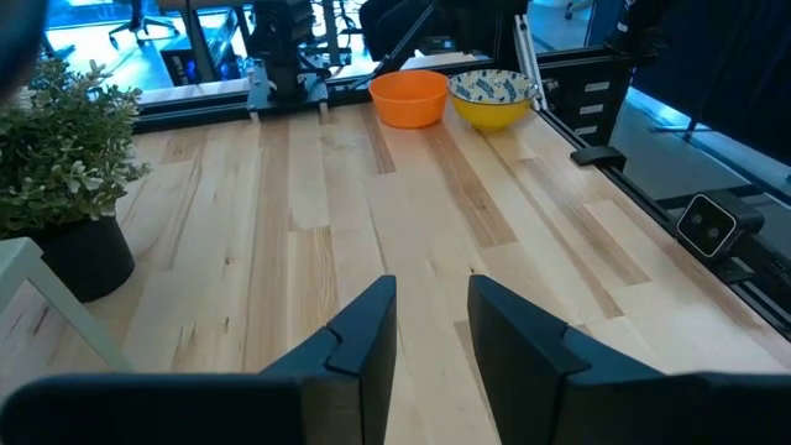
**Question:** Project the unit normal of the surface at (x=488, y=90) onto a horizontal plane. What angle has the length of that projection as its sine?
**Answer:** 36°

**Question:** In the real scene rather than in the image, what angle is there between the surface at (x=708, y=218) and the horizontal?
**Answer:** 83°

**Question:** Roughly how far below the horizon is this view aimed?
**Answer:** 40°

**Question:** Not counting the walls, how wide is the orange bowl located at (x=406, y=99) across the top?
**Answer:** 4.2 in

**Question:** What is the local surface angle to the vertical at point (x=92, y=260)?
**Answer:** 14°

